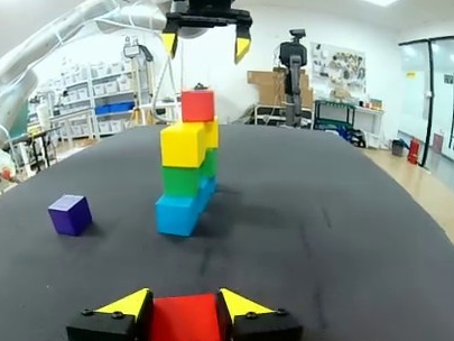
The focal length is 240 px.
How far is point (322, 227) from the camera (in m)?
0.205
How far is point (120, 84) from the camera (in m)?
4.108
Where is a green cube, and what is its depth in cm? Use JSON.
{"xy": [179, 180], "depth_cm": 20.1}
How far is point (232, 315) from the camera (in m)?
0.078
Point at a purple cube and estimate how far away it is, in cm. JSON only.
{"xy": [70, 213], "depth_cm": 20.1}
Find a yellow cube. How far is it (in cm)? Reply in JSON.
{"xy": [182, 140], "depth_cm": 17.8}
